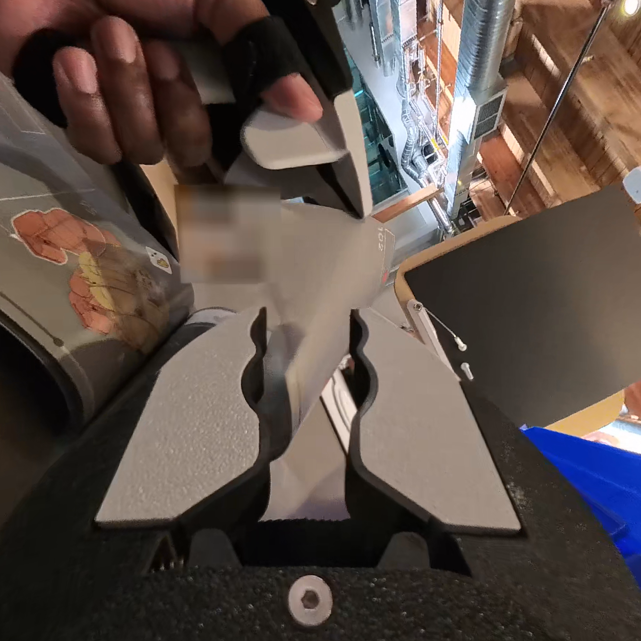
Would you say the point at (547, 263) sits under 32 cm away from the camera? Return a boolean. false
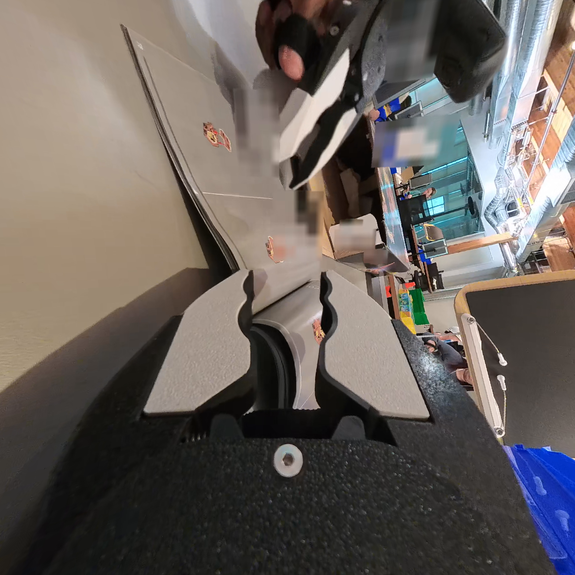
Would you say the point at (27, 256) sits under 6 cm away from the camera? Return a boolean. false
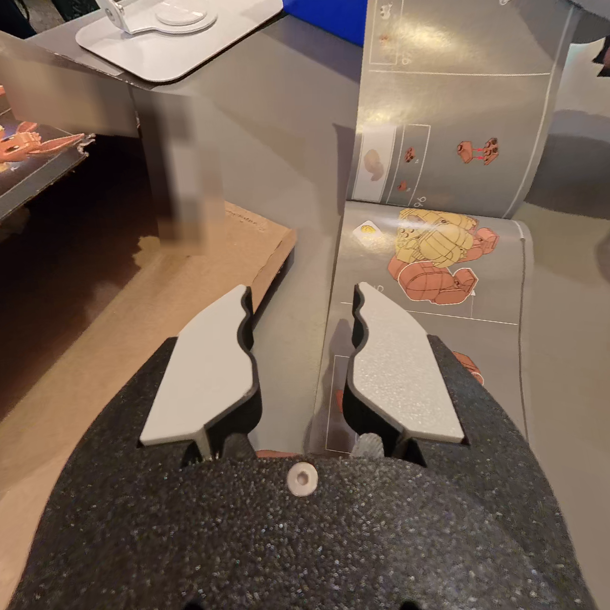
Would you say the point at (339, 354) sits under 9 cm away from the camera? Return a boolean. false
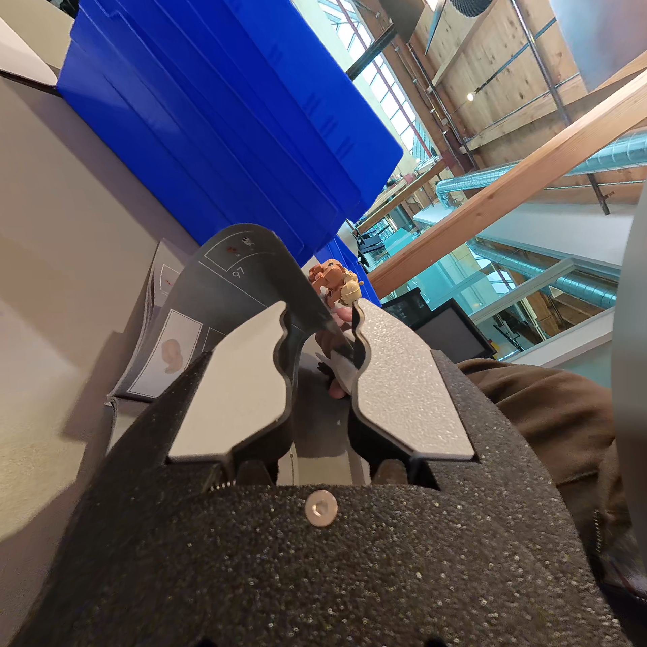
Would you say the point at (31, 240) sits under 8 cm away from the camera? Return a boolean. false
